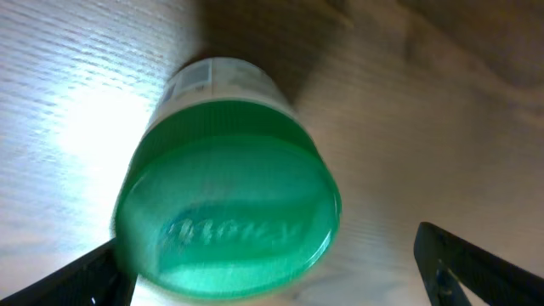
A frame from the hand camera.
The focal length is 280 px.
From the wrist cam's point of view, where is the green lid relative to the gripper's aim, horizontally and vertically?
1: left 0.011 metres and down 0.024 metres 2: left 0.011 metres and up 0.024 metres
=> 2
